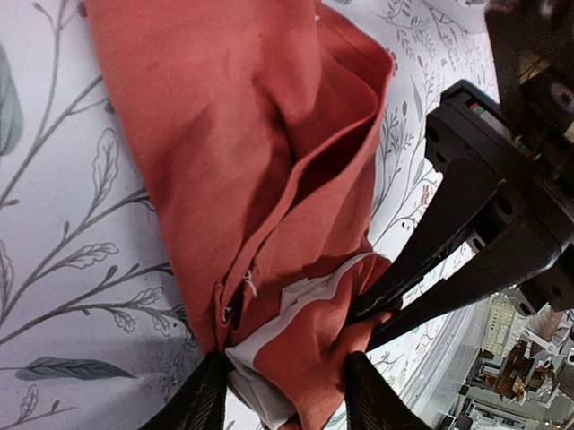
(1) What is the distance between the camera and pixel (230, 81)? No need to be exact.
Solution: 0.07 m
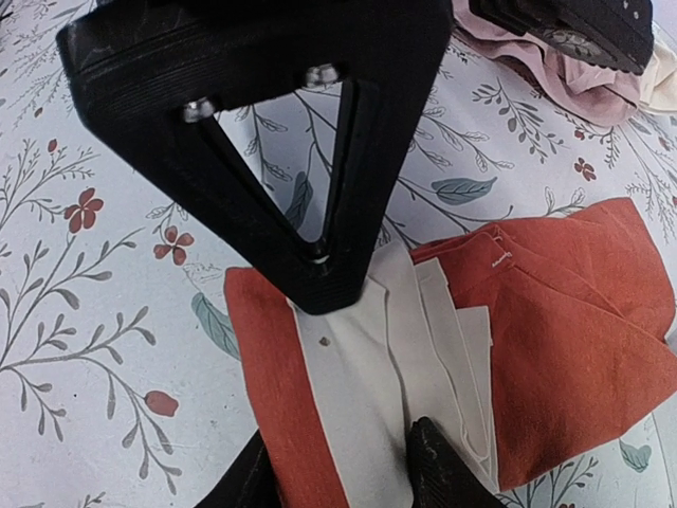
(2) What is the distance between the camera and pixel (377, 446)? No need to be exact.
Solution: 0.08 m
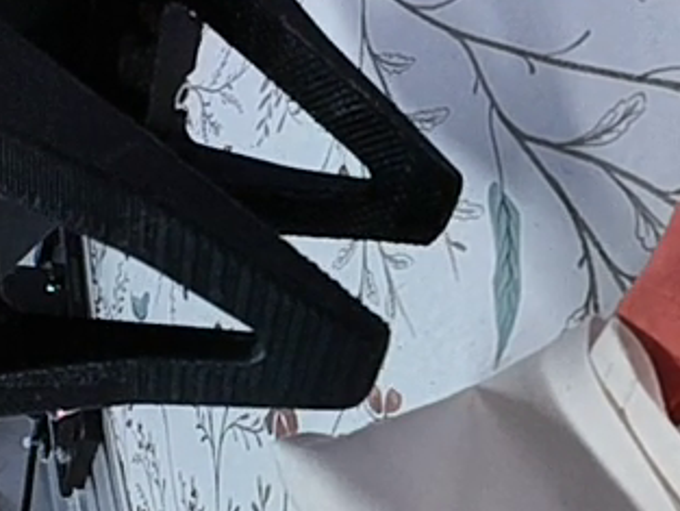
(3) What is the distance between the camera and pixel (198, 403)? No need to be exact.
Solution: 0.10 m
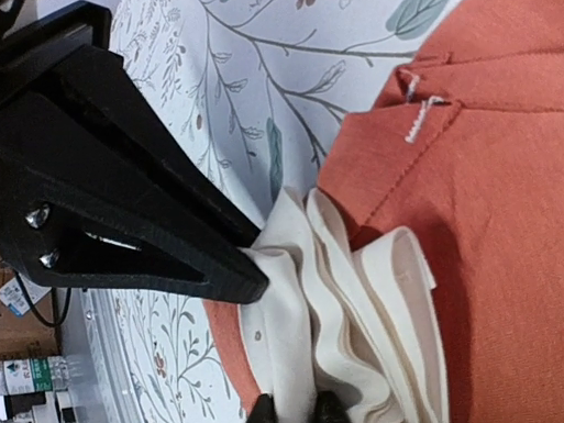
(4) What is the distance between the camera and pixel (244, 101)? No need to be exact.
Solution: 0.14 m
